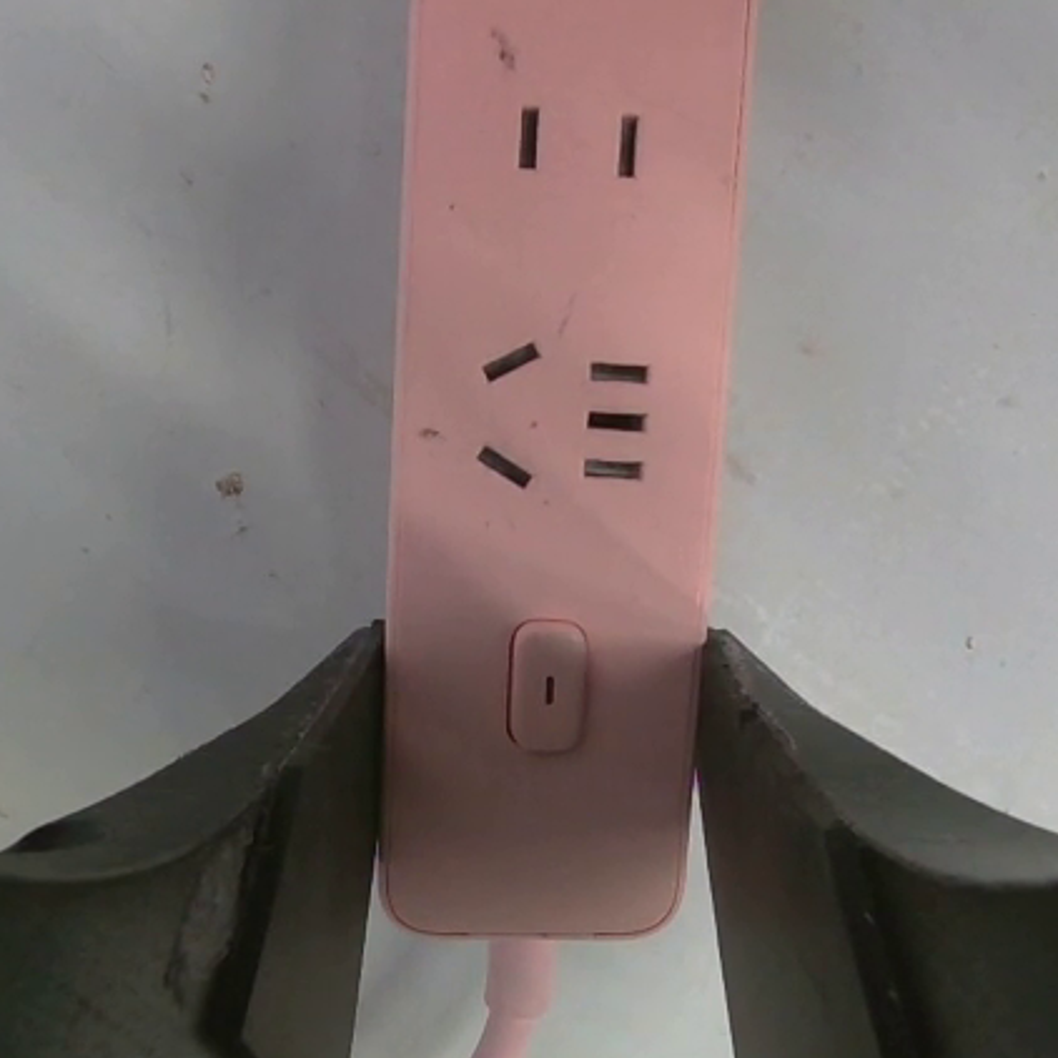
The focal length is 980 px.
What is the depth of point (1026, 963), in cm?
4.8
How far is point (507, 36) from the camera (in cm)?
12.2
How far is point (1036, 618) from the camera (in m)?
0.17
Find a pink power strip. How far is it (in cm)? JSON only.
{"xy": [572, 307], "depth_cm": 12.8}
